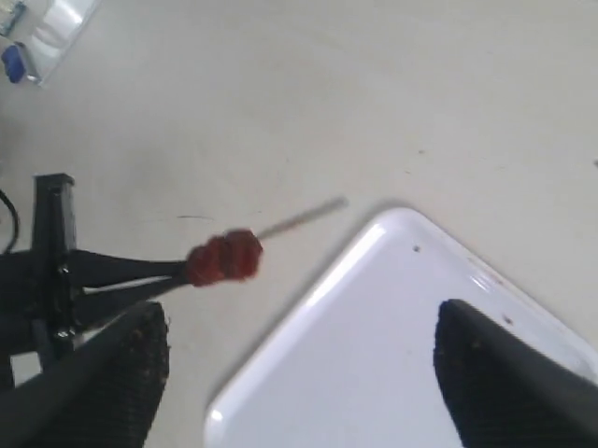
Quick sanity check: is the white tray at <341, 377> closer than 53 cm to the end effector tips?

yes

